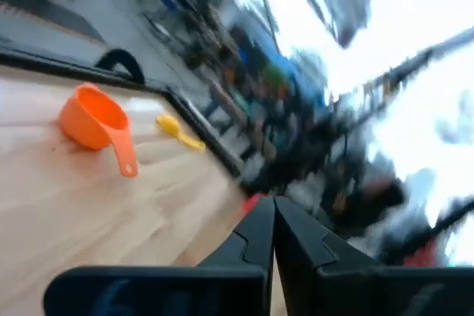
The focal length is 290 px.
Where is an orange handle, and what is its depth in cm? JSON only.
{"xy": [119, 136], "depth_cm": 36.0}
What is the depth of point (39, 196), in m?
0.265
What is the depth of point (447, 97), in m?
3.723
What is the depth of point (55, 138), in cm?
33.4
